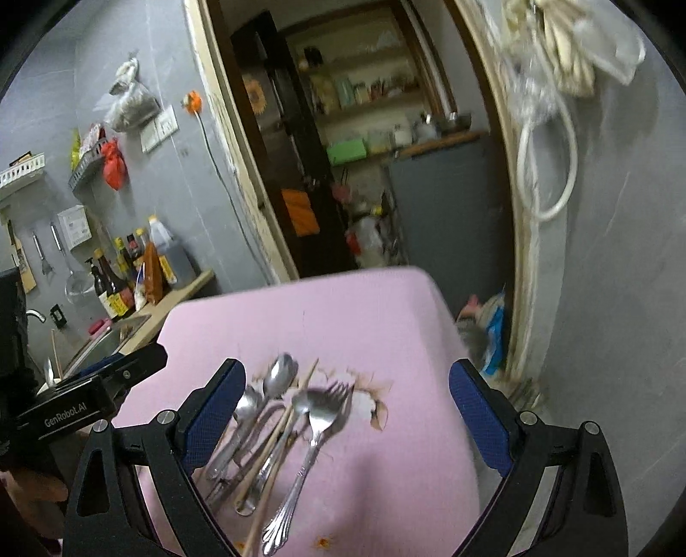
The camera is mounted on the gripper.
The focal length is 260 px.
Distance of the spoons @ (278, 380) from the lens (centimetres)?
=> Around 27.2 cm
Depth difference? the spot at pixel (503, 333) vs. the fork @ (320, 421). I need it in centimetres.
=> Around 65.9 cm
Is the spot at pixel (338, 104) further away from the camera than the spot at pixel (245, 406)?
=> Yes
what depth is the spot at pixel (306, 69) at
I need it in centimetres.
=> Around 134.7 cm
From where the camera stands, is the spot at pixel (495, 353) or the spot at pixel (404, 499) closer?
=> The spot at pixel (404, 499)
Between the spoons @ (278, 380) and the fork @ (320, 421), what's the distance (centimetres)?
=> Around 7.7 cm
I need the actual distance from the spot at pixel (503, 333) to the spot at pixel (495, 353), not the on-screen one. I need it in centimetres.
=> Around 9.3 cm
Along the viewing direction, how far away is the spot at pixel (136, 356) (centimetres)?
=> Around 12.2 cm
